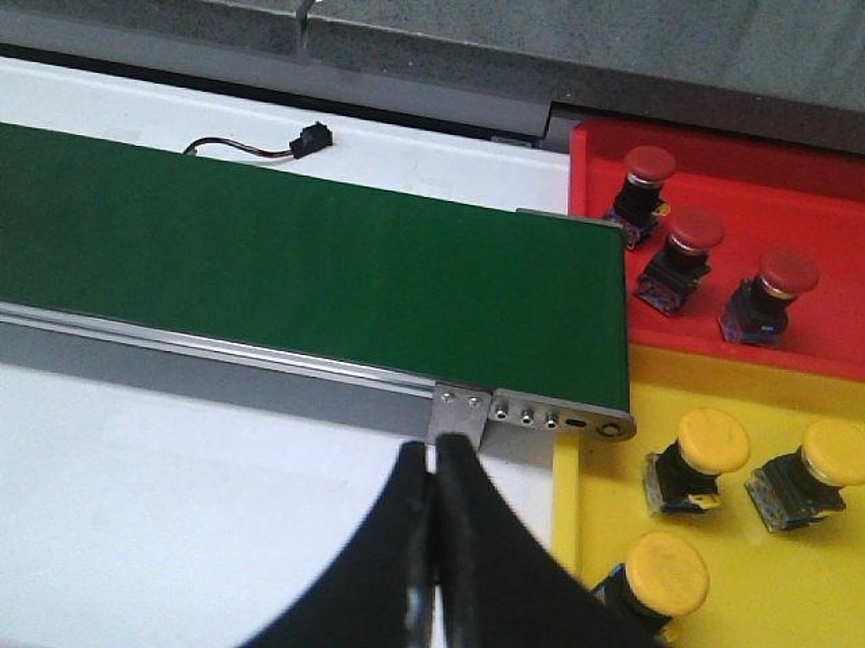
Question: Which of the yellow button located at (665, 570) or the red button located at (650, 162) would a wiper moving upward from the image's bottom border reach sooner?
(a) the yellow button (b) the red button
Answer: a

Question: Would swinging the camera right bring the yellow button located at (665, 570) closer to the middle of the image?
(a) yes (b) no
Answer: a

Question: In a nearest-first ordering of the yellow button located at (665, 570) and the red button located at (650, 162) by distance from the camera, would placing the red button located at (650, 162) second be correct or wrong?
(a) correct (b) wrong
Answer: a

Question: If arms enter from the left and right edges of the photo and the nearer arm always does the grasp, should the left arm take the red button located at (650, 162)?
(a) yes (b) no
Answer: b

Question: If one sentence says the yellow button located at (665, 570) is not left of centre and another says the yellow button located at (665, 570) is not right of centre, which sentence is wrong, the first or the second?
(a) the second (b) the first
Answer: a

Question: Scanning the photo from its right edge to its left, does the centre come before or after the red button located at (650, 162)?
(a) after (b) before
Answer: a

